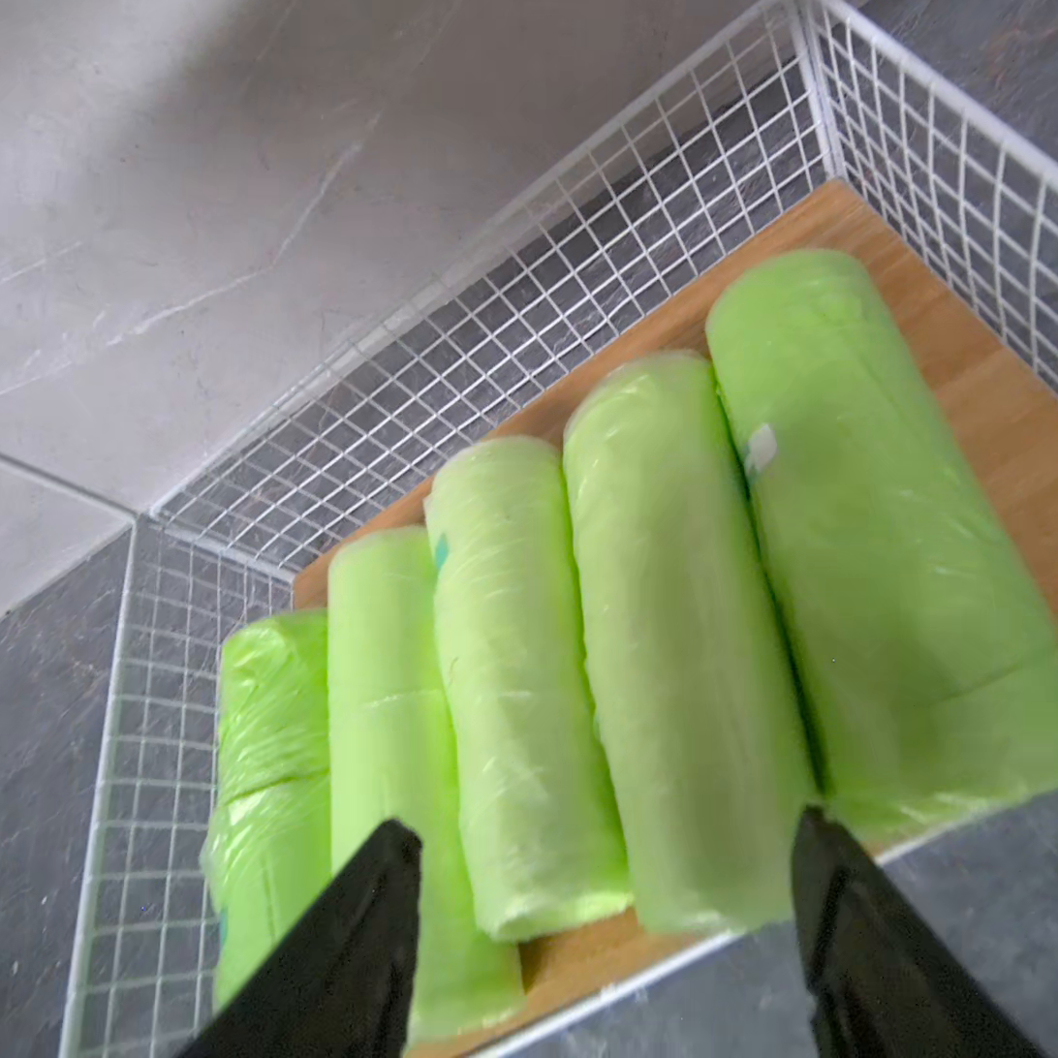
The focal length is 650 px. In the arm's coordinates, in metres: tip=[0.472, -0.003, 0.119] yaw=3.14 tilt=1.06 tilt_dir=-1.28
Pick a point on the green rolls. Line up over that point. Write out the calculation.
Green rolls: at (668, 600)
Going straight down, the gripper lands at: (724, 860)
Gap right in the image ≈ -0.008 m
Gap up in the image ≈ 0.051 m
Image right, in the arm's axes = (cos(yaw), sin(yaw)) = (cos(3.14), sin(3.14)) = (-1.000, 0.002)
Image up, in the arm's axes = (-sin(yaw), cos(yaw)) = (-0.002, -1.000)
Move = gap right · image right + gap up · image up = -0.008 · (-1.000, 0.002) + 0.051 · (-0.002, -1.000) = (0.008, -0.051) m
Target = tip + move = (0.472, -0.003) + (0.008, -0.051) = (0.480, -0.054) m
Distance to move = √(0.008² + (-0.051)²) = 0.052 m
Lined up to begin with (within 0.02 m)? 0.052 ≥ 0.02, so no
